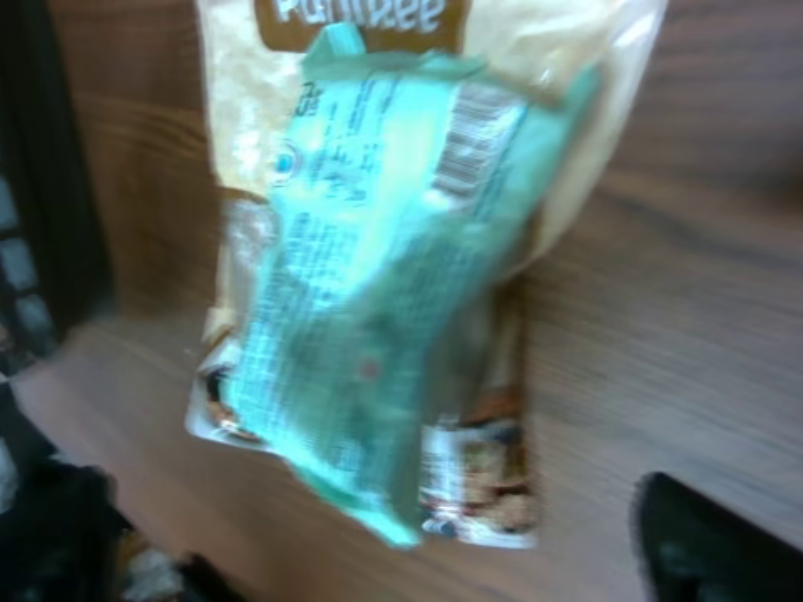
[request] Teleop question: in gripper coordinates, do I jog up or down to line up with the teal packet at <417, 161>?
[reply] Up.
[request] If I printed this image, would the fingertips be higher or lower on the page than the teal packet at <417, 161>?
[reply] Lower.
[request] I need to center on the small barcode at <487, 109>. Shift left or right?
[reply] Right.
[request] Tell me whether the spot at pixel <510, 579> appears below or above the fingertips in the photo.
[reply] Below.
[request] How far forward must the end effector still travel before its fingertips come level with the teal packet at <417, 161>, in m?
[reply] About 0.059 m.
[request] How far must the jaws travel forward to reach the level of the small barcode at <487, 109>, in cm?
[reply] About 5.5 cm.
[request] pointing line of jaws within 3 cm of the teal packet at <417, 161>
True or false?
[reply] False.
